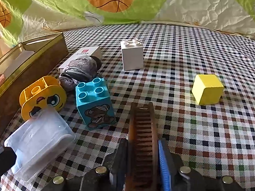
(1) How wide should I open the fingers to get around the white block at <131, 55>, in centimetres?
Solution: 3.2 centimetres.
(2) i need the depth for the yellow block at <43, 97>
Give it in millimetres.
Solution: 129 millimetres.
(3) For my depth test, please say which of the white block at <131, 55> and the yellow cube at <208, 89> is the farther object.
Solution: The white block.
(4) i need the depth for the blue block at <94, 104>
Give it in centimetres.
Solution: 12.0 centimetres.
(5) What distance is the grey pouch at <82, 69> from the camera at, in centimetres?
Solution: 14.3 centimetres.
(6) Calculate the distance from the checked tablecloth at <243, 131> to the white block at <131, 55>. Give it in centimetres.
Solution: 18.0 centimetres.
